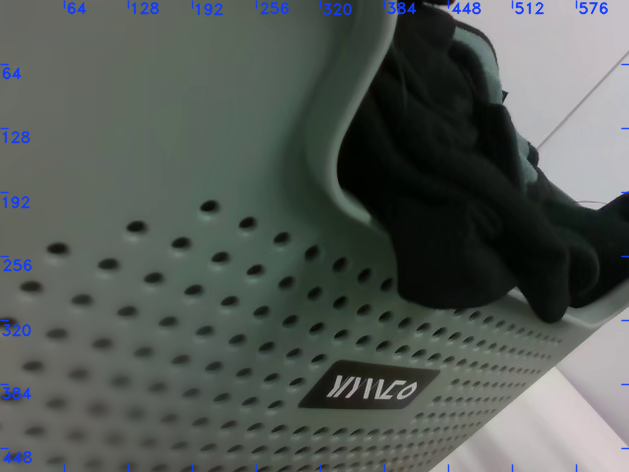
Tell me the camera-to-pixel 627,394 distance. 86.2 cm
